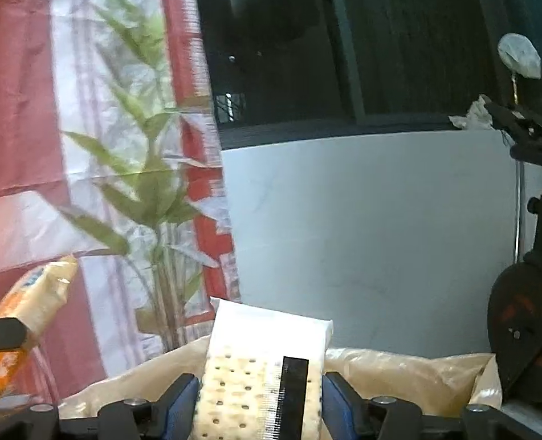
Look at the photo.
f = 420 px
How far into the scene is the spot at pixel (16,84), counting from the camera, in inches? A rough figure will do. 24in
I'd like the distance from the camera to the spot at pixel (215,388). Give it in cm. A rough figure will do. 12cm
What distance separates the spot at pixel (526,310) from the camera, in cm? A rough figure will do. 117cm
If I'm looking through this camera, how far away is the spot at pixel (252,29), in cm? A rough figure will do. 146cm
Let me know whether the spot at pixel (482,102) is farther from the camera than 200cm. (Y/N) N
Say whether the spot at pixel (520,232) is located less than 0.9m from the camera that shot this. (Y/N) N
